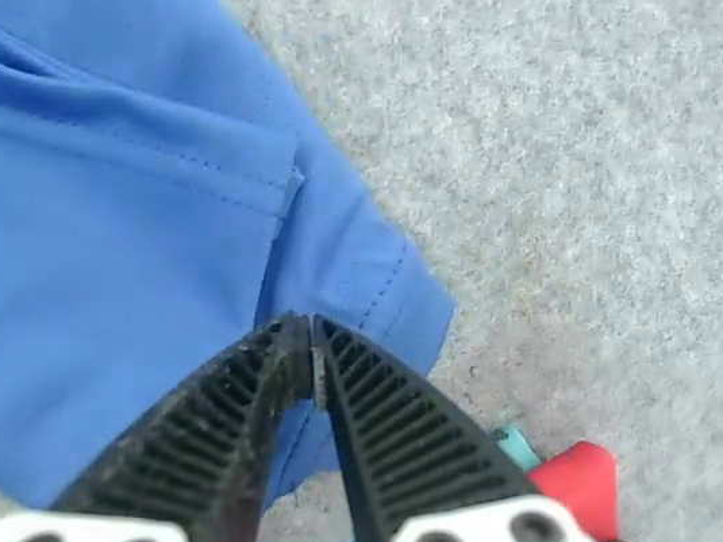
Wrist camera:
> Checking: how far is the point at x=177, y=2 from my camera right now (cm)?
Maybe 13.2 centimetres.
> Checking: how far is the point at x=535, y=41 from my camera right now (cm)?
Maybe 18.1 centimetres.
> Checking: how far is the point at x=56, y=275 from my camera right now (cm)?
Maybe 13.3 centimetres.
